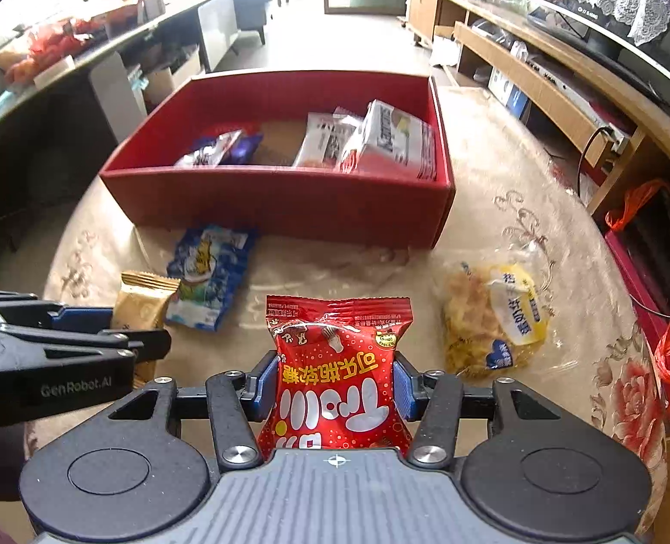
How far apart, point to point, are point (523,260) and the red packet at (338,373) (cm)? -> 19.5 centimeters
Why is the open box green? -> It's not green; it's red.
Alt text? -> Robot gripper holding a snack packet over a table
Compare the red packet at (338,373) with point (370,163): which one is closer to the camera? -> the red packet at (338,373)
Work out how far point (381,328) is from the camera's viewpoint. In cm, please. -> 13.3 centimeters
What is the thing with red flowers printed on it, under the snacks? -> A tablecloth
